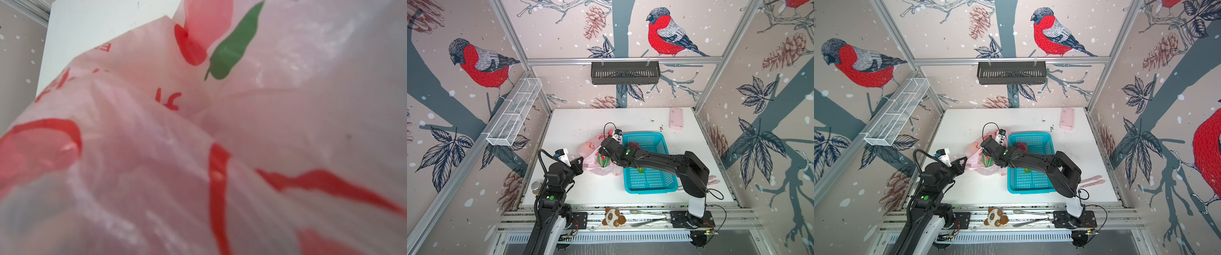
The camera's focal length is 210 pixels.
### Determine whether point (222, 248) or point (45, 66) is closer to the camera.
Point (222, 248)

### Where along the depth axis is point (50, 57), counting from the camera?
0.422 metres

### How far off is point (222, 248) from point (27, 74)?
0.618 metres

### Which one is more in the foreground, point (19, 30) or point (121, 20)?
Point (121, 20)

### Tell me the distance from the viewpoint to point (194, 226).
0.079 metres

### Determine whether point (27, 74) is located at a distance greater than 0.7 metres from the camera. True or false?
False

